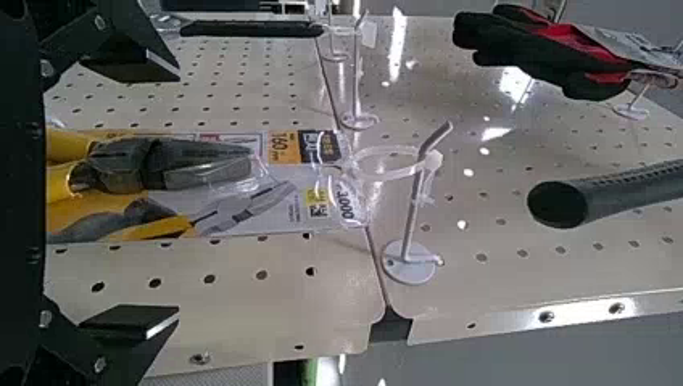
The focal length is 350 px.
**Question:** Find the depth of the surface at (310, 34).
a. 18.4 cm
b. 27.3 cm
**Answer:** b

**Question:** Find the depth of the surface at (334, 319).
a. 33.2 cm
b. 10.3 cm
c. 18.5 cm
**Answer:** c

**Question:** Find the depth of the surface at (242, 160).
a. 52.7 cm
b. 14.1 cm
c. 27.2 cm
d. 101.9 cm
**Answer:** b

**Question:** Find the depth of the printed retail card @ (237, 214).
a. 13.1 cm
b. 9.0 cm
**Answer:** a

**Question:** Find the depth of the surface at (591, 55).
a. 45.4 cm
b. 70.0 cm
c. 29.5 cm
**Answer:** c

**Question:** Find the depth of the surface at (532, 197).
a. 13.9 cm
b. 21.9 cm
**Answer:** a

**Question:** Distance between the printed retail card @ (237, 214) and the surface at (334, 319) please
a. 8.7 cm
b. 17.3 cm
**Answer:** a

